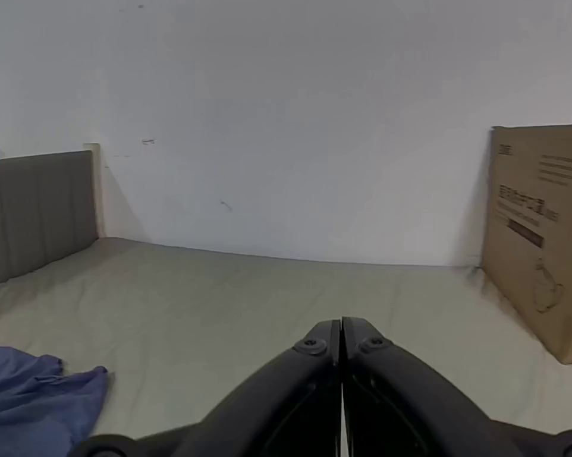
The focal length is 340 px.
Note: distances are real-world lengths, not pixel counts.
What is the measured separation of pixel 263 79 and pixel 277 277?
2.146 ft

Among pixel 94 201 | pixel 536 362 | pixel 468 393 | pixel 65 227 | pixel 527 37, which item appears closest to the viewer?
pixel 468 393

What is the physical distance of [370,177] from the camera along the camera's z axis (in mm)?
1090

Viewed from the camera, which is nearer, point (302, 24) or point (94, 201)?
point (302, 24)

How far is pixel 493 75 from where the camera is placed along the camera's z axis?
899mm

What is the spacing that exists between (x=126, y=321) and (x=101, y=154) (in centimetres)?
85.9

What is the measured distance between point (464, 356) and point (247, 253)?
2.785 feet

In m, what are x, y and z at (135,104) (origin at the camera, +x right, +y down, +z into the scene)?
(-0.610, -0.459, 1.207)

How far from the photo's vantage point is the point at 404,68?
968 mm

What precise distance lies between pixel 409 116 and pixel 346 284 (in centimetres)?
57.8

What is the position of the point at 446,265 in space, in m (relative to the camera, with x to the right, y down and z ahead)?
(0.560, 0.147, 1.106)

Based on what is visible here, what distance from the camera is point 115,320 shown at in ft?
2.436

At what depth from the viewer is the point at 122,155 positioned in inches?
50.17

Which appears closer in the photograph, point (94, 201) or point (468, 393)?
point (468, 393)

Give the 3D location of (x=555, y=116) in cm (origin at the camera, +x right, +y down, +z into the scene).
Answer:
(93.7, -36.8, 87.4)

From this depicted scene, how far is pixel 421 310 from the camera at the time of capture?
808mm

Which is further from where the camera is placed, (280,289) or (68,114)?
(68,114)

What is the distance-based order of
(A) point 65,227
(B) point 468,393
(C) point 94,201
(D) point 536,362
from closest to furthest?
(B) point 468,393 < (D) point 536,362 < (A) point 65,227 < (C) point 94,201

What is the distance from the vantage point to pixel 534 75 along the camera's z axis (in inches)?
33.74

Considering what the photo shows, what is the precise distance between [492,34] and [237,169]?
101.9cm

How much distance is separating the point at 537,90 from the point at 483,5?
0.362 metres

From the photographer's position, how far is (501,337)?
2.124 ft

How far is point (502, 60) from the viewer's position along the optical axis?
876mm
